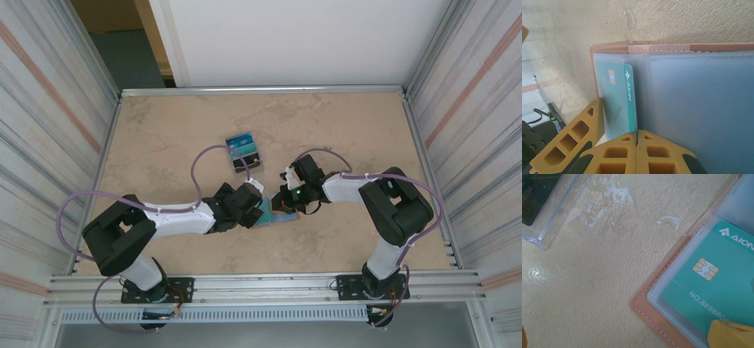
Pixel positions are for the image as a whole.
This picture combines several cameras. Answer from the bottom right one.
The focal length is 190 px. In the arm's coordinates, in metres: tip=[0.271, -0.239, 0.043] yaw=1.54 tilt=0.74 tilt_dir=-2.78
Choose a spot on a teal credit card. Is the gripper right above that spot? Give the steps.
Teal credit card: at (720, 273)
Where the gripper would land: (629, 324)
Error right in the picture ≈ 0.054 m
Error up in the picture ≈ 0.030 m
Picture right, in the arm's axes = (cos(yaw), sin(yaw)) = (cos(1.54), sin(1.54)) = (0.031, 1.000)
Picture up, in the arm's axes = (-sin(yaw), cos(yaw)) = (-1.000, 0.031)
Move = error right × picture right + error up × picture up = 0.054 × (0.031, 1.000) + 0.030 × (-1.000, 0.031) = (-0.028, 0.055) m
New position = tip + move = (0.271, -0.239) + (-0.028, 0.055) = (0.243, -0.184) m
Distance to move = √((-0.028)² + 0.055²) = 0.062 m
Lined up (within 0.02 m)? 0.062 ≥ 0.02, so no
